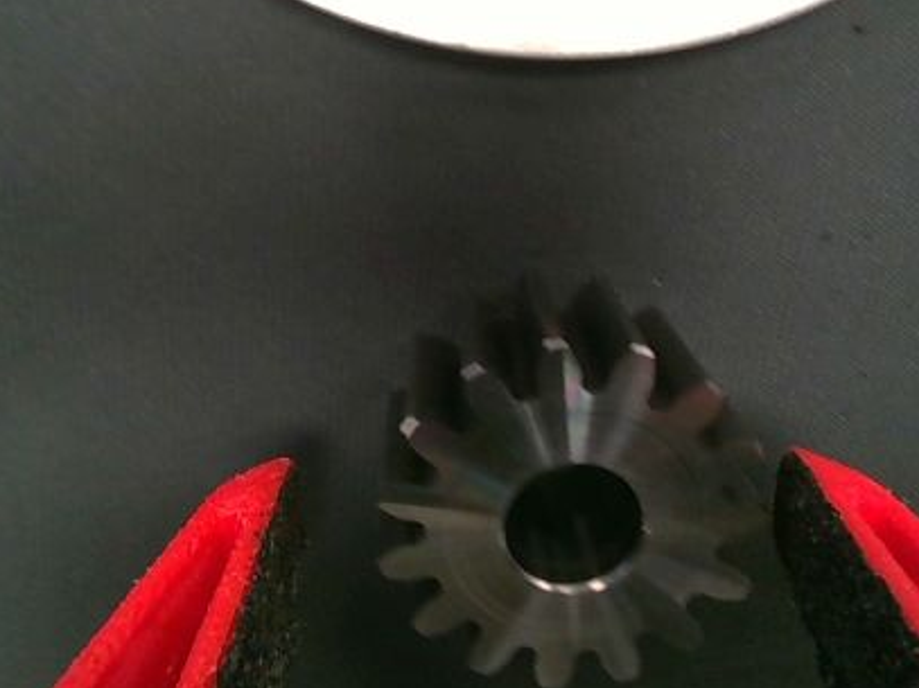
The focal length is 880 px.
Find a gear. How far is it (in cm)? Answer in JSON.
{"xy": [570, 497], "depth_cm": 9.6}
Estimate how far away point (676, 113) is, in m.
0.105
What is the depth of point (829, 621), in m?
0.084
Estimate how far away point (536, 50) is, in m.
0.097
